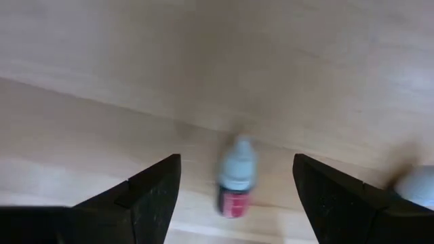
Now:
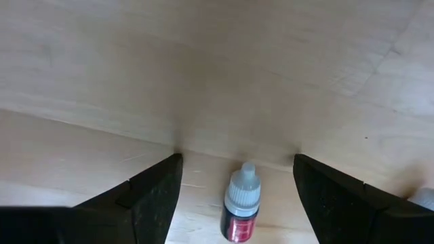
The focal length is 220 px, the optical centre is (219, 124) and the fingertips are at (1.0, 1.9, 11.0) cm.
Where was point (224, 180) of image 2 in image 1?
[219, 154]
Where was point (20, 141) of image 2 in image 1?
[19, 114]
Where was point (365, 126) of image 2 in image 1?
[361, 100]
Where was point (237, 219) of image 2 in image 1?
[231, 193]
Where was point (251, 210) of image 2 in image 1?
[246, 183]
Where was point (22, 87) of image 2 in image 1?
[21, 55]
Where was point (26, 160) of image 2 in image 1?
[26, 135]
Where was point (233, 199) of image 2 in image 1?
[228, 173]
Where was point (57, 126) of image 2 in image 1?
[57, 97]
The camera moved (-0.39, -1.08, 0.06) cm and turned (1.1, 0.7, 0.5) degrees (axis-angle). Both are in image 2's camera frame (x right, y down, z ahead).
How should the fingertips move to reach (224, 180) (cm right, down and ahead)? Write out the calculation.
Same point in image 1: (219, 154)
Lens distortion: small
Without the rotation = (219, 154) rotated by (-1.1, -0.7, -0.5) degrees = (217, 158)
Shift in y = 158 - 180 = -22 px
Pixels from centre = 158 - 124 = 34 px
Depth = (focal length × move down - pixels from centre × move ahead) / shift = (220 × (-1.08) - 34 × 0.06) / (-22) = (-237.6 - 2.04) / (-22) = -239.64 / (-22) = 10.9 cm
Right of the camera = (x - centre x) × depth / focal length = (224 - 219) × 10.9 / 220 = 0.2 cm
Down from the camera = (y - centre y) × depth / focal length = (180 - 124) × 10.9 / 220 = 2.8 cm
Offset = (right, down, depth) - fingertips = (0.2, 2.8, 10.9) - (1.0, 1.9, 11.0) = (-0.8, 0.9, -0.1) cm
Between the fingers? yes
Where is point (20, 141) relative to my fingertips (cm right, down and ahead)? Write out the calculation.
Same point in image 1: (19, 114)
Lens distortion: small
Without the rotation = (19, 114) rotated by (-1.1, -0.7, -0.5) degrees = (14, 120)
Shift in y = 120 - 141 = -21 px
Pixels from centre = 120 - 124 = -4 px
Depth = (focal length × move down - pixels from centre × move ahead) / shift = (220 × (-1.08) - (-4) × 0.06) / (-21) = (-237.6 - (-0.24)) / (-21) = -237.36 / (-21) = 11.3 cm
Right of the camera = (x - centre x) × depth / focal length = (20 - 219) × 11.3 / 220 = -10.2 cm
Down from the camera = (y - centre y) × depth / focal length = (141 - 124) × 11.3 / 220 = 0.9 cm
Offset = (right, down, depth) - fingertips = (-10.2, 0.9, 11.3) - (1.0, 1.9, 11.0) = (-11.2, -1.0, 0.3) cm
Between the fingers? no
